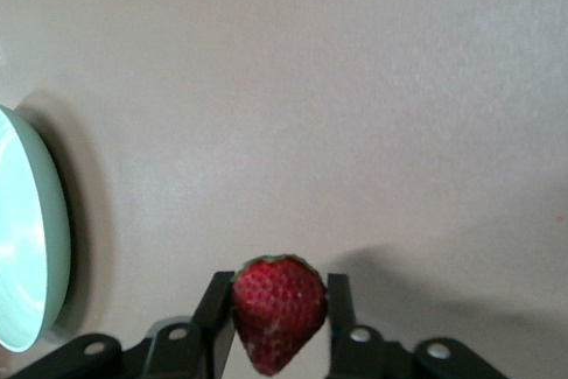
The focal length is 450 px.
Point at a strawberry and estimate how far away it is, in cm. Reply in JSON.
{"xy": [279, 311], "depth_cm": 13.4}
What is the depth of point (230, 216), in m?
0.22
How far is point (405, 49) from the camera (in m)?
0.16
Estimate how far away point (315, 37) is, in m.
0.18
